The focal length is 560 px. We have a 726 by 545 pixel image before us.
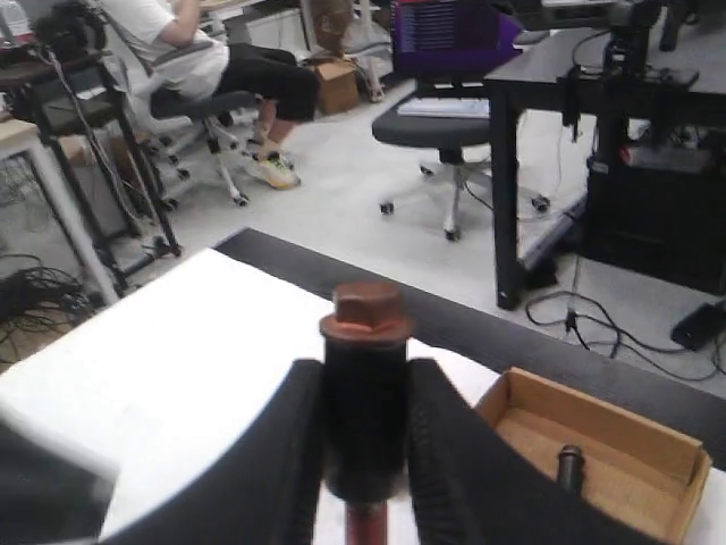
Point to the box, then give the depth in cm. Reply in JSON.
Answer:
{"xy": [602, 414], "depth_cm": 45.2}

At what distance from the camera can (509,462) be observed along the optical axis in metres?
0.078

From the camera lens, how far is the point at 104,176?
2.320m

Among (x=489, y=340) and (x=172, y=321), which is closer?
(x=489, y=340)

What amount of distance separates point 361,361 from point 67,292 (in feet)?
6.695

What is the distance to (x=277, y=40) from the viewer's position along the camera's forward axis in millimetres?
3526

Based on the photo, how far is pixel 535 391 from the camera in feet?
1.595

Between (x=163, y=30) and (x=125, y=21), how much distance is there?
0.138 m

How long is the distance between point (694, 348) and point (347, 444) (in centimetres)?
166.6

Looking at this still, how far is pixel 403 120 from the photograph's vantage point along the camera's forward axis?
1982 mm

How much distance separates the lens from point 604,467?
1.459 feet

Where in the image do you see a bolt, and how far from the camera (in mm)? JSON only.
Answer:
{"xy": [365, 375], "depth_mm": 105}

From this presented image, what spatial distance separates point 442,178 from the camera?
7.353ft

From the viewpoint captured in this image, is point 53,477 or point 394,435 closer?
point 394,435

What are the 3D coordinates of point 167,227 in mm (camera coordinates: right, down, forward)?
(-816, -78, 2317)

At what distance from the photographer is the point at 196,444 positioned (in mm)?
532

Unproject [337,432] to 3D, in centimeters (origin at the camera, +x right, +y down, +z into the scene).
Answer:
(-0.5, 3.6, 10.8)

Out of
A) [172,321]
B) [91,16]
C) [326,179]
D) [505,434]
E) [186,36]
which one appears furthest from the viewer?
[326,179]

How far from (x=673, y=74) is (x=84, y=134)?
1.898m
